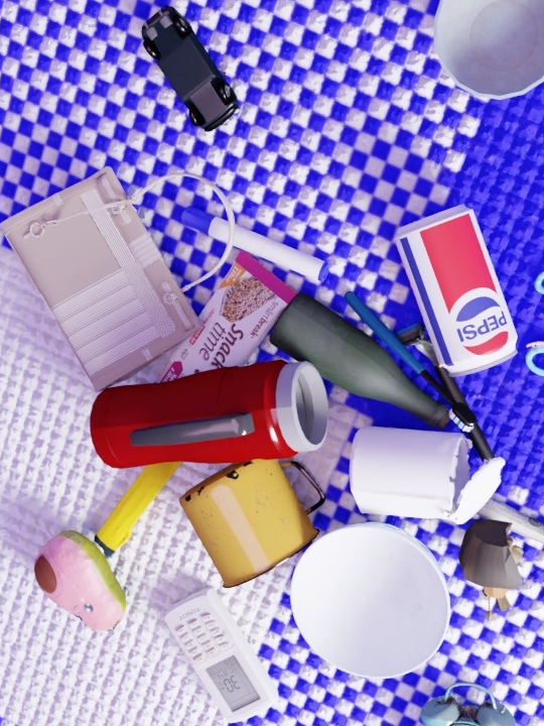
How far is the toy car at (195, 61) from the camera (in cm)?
81.2
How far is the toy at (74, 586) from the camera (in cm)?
93.2
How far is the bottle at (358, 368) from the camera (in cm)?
82.1
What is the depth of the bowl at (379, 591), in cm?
84.8
